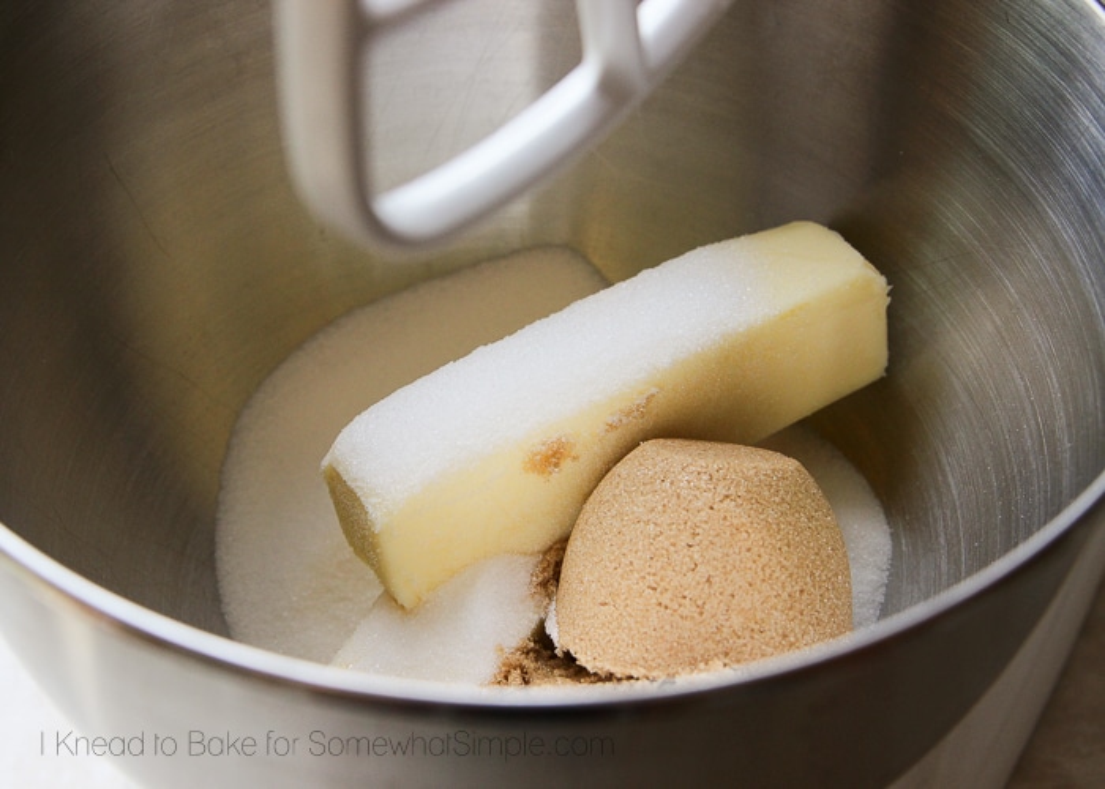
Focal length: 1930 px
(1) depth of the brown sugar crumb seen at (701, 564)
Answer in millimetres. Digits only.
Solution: 347
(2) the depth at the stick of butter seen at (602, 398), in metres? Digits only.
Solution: 0.372
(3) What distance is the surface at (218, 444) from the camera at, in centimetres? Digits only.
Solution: 41.4
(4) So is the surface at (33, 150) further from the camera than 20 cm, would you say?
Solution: Yes.
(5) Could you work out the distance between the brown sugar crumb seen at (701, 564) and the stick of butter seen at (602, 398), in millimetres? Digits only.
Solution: 42
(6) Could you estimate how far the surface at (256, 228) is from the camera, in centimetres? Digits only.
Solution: 42.2
